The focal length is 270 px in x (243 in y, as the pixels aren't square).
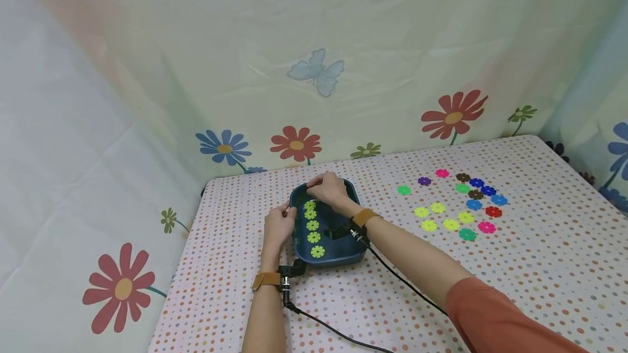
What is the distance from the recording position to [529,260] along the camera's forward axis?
53.1cm

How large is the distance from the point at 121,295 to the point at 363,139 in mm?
696

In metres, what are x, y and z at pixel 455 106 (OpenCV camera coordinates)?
(0.360, -0.199, 0.688)

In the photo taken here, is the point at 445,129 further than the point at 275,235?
Yes

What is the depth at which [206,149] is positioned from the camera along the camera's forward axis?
78.8cm

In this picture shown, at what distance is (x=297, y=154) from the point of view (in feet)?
2.659

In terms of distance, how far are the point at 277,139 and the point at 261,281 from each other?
0.422 meters

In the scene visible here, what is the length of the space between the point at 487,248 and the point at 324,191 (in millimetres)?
361

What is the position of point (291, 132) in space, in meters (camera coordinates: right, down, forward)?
(-0.063, -0.135, 0.736)

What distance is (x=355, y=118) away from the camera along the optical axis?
71.3cm

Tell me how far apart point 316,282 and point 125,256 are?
39.9 cm

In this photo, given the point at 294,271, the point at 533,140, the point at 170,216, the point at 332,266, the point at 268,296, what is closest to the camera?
the point at 268,296

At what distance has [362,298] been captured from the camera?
0.534 metres

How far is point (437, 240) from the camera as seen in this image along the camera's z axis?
0.594 metres

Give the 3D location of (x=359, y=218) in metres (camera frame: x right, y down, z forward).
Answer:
(0.084, 0.086, 0.492)

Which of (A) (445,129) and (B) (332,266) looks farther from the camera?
(A) (445,129)

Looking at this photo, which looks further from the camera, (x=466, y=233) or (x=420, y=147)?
(x=420, y=147)

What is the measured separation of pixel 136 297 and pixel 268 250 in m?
0.299

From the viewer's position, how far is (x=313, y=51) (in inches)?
21.80

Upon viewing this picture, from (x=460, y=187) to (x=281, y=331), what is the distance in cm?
55.1

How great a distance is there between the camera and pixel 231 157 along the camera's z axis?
80.8 centimetres

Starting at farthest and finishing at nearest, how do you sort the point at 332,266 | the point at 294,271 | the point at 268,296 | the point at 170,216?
the point at 170,216
the point at 332,266
the point at 294,271
the point at 268,296

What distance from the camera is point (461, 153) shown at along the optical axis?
30.28 inches
